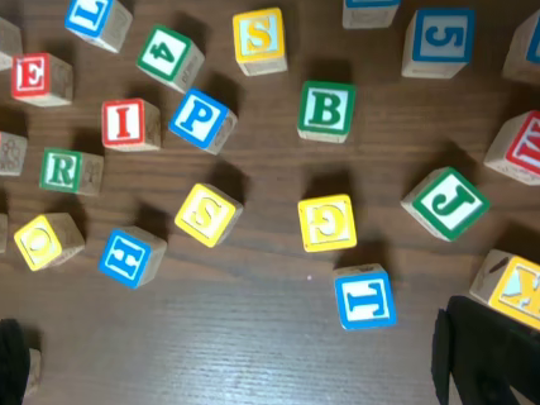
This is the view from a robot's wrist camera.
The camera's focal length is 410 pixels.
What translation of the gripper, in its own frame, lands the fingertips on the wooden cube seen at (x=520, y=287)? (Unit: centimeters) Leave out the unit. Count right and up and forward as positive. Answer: [15.7, -6.2, 10.4]
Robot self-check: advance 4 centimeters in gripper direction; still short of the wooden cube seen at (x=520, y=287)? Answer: Yes
